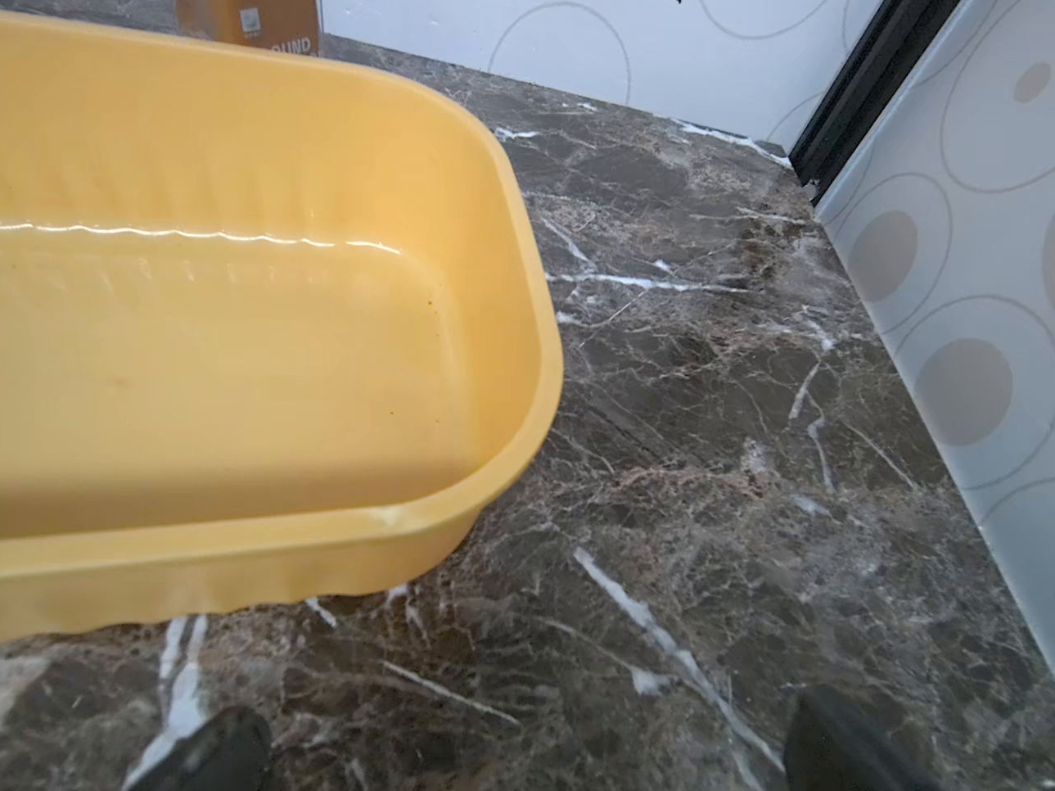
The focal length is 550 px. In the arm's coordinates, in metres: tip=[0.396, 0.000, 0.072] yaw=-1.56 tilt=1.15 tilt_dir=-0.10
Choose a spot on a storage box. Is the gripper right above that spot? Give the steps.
Storage box: at (173, 567)
Where the gripper would land: (477, 780)
Error right in the picture ≈ -0.065 m
Error up in the picture ≈ 0.020 m
Picture right, in the arm's axes = (cos(yaw), sin(yaw)) = (cos(-1.56), sin(-1.56)) = (0.011, -1.000)
Picture up, in the arm's axes = (-sin(yaw), cos(yaw)) = (1.000, 0.011)
Move = error right × picture right + error up × picture up = -0.065 × (0.011, -1.000) + 0.020 × (1.000, 0.011) = (0.019, 0.065) m
Target = tip + move = (0.396, 0.000) + (0.019, 0.065) = (0.415, 0.065) m
Distance to move = √(0.019² + 0.065²) = 0.068 m
Lined up (within 0.02 m)? 0.068 ≥ 0.02, so no
